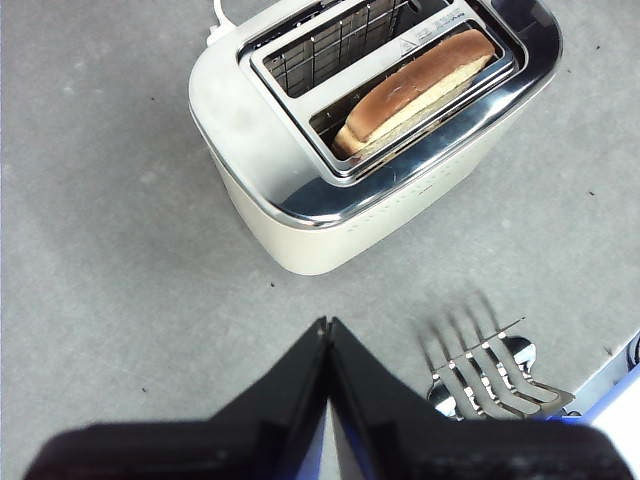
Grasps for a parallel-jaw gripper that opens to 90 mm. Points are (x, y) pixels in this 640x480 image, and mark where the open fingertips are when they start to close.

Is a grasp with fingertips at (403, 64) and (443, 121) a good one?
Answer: Yes

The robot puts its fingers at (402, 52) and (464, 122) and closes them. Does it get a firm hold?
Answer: Yes

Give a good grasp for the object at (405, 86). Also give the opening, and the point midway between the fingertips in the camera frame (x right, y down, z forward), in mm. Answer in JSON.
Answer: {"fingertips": [[400, 65], [444, 124]], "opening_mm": 49, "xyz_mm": [60, -92, 287]}

